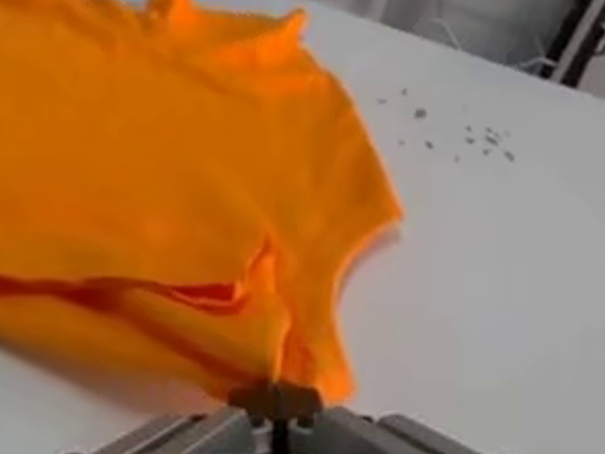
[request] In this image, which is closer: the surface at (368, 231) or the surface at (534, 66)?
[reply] the surface at (368, 231)
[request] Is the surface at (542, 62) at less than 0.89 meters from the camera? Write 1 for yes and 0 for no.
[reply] 0
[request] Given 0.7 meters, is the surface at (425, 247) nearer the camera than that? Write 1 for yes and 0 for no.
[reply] 1
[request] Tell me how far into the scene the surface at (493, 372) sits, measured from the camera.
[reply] roughly 0.334 meters
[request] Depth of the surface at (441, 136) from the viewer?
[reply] roughly 0.503 meters
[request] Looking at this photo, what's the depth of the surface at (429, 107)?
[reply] roughly 0.534 meters
